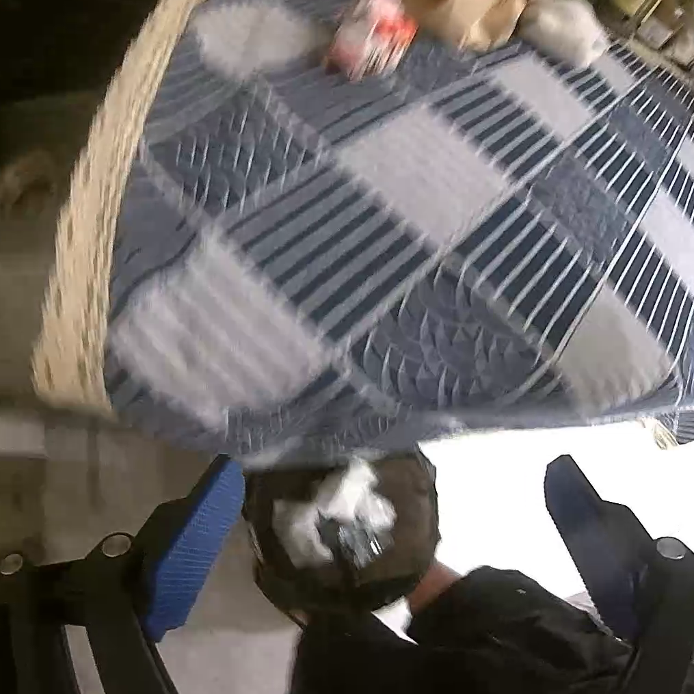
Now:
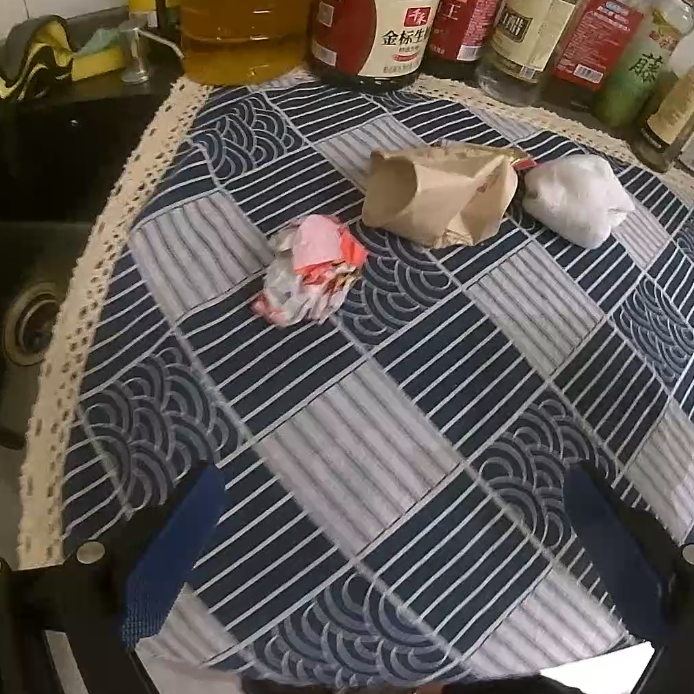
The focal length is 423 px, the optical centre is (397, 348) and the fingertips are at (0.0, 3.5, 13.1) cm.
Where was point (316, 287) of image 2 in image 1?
[386, 37]
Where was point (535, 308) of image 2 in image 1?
[544, 95]
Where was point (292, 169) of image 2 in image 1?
out of view
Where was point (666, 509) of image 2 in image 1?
[676, 266]
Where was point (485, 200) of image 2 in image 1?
[499, 13]
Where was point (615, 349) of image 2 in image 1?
[609, 137]
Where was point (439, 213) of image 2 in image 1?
[470, 11]
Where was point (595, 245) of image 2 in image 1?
[581, 68]
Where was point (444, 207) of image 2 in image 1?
[474, 5]
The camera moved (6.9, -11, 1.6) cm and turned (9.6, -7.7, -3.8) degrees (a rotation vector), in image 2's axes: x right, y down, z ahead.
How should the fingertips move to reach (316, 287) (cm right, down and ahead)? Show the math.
In image 1: (386, 37)
Lens distortion: too large to triangulate
Estimated depth ≈ 19.9 cm
Right of the camera = (x - centre x) * depth / focal length = (316 - 397) * 19.9 / 423 = -3.8 cm
Down from the camera = (y - centre y) * depth / focal length = (287 - 348) * 19.9 / 423 = -2.9 cm
From the fingertips = (right, down, depth) - fingertips = (-3.8, -2.9, 19.9) - (0.0, 3.5, 13.1) = (-3.8, -6.4, 6.8) cm
Would closing now pinch that exact spot? no
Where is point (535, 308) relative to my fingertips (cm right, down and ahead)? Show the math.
In image 1: (544, 95)
Lens distortion: too large to triangulate
Estimated depth ≈ 25.4 cm
Right of the camera ≈ 8.7 cm
Down from the camera ≈ -2.5 cm
From the fingertips = (right, down, depth) - fingertips = (8.7, -2.5, 25.4) - (0.0, 3.5, 13.1) = (8.7, -6.0, 12.3) cm
Would closing now pinch that exact spot? no
